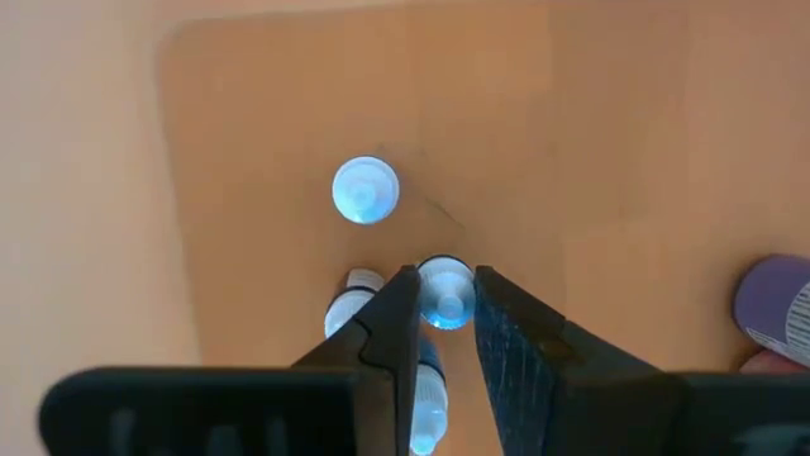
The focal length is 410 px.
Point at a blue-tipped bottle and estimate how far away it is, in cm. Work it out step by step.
Location: (446, 274)
Edges: (445, 256), (448, 329)
Size in pixels = √((448 - 445)² + (329 - 256)²) = 73 px
Actual size ≈ 1.9 cm
Depth = focal length · actual size / size in pixels = 410 · 1.9 / 73 = 10.7 cm
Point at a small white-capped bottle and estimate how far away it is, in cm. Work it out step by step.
Location: (367, 183)
Edges: (332, 190), (399, 190)
Size in pixels = 399 - 332 = 67 px
Actual size ≈ 1.8 cm
Depth = focal length · actual size / size in pixels = 410 · 1.8 / 67 = 11.0 cm
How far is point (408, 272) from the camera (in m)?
0.104
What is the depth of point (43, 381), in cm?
14.4
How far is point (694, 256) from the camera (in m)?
0.152
